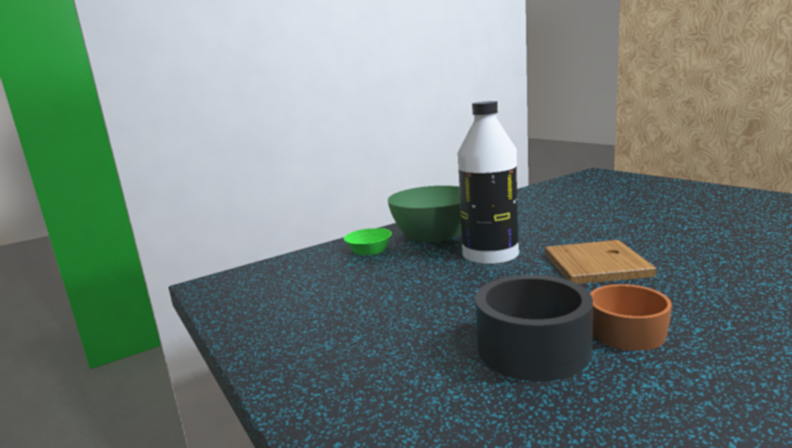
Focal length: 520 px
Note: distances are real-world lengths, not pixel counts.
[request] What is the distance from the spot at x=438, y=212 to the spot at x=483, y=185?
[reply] 9.9 centimetres
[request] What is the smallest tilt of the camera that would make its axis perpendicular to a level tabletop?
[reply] 73 deg
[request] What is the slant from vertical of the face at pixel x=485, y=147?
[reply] 31 deg
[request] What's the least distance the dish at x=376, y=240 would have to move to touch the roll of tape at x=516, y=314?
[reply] 24.3 centimetres
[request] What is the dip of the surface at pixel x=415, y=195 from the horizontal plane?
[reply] 79 deg
